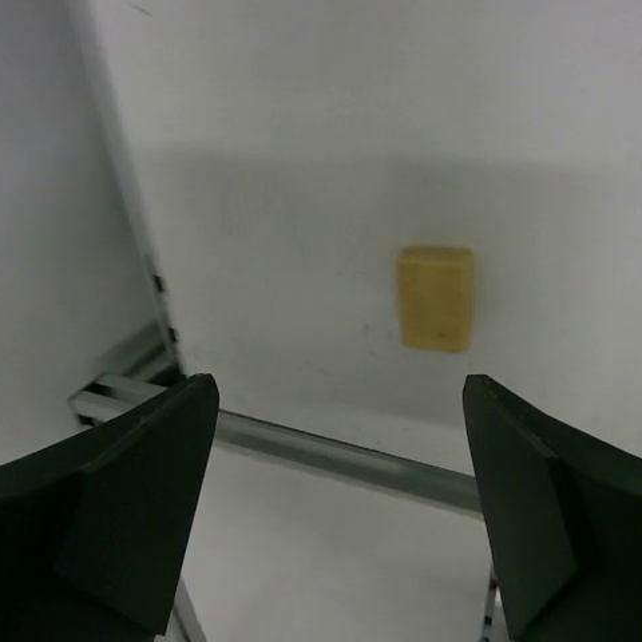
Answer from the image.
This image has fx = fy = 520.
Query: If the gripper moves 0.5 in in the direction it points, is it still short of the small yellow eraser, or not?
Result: Yep
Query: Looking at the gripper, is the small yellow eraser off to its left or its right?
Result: Right
